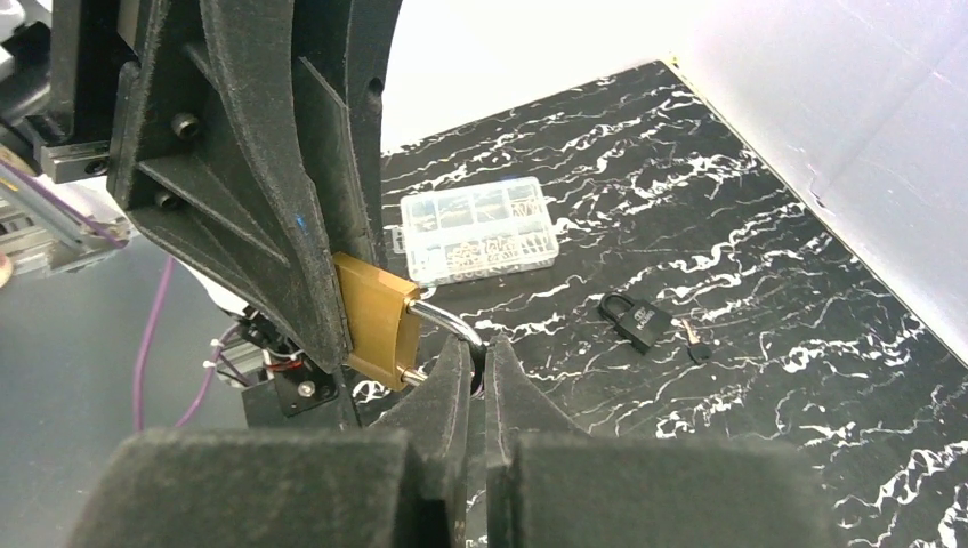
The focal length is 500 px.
Input: what length is the black padlock
A: 86 millimeters B: 189 millimeters C: 128 millimeters D: 281 millimeters
Output: A
Input: 20 millimeters wide hole, the black padlock pass or not
A: No B: Yes
Output: A
Input: I want to know how far the black padlock is from the camera.
A: 618 millimeters B: 341 millimeters
Output: A
Input: how far is it the key located at [700, 353] to the black padlock located at [639, 322]
A: 41 millimeters B: 87 millimeters C: 183 millimeters
Output: B
